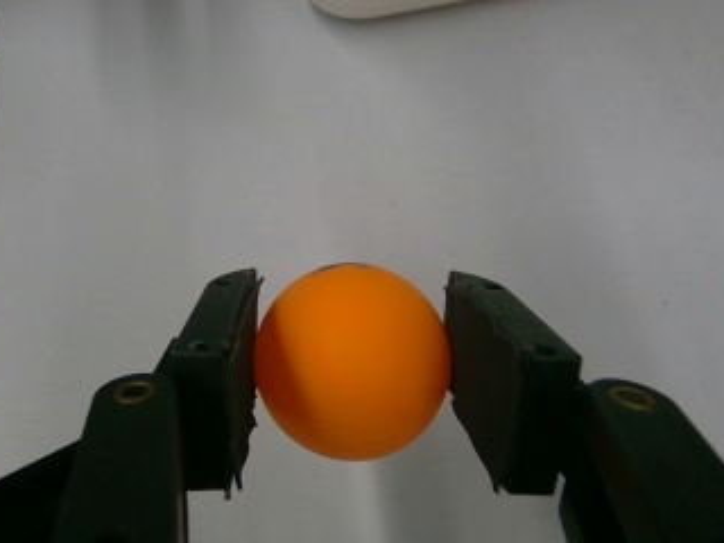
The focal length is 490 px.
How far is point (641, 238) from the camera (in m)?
0.183
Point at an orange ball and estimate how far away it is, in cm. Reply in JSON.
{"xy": [351, 356], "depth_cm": 7.3}
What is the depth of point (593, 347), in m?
0.172
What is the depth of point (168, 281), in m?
0.195
